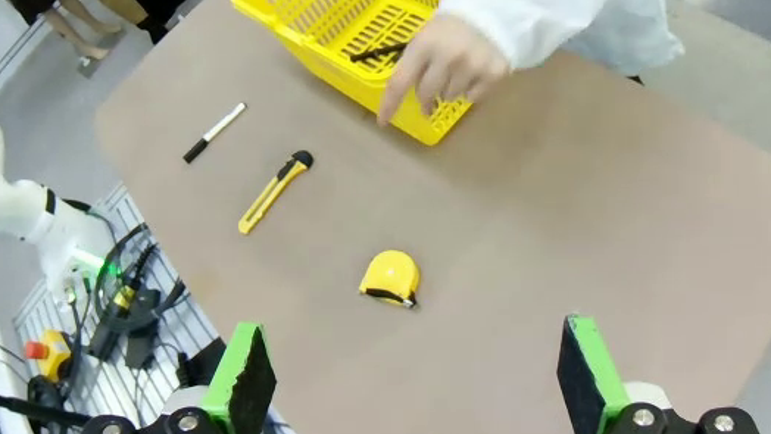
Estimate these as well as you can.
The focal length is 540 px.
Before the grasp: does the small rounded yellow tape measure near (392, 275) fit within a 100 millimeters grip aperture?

Yes.

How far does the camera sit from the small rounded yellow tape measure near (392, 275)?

587 millimeters.

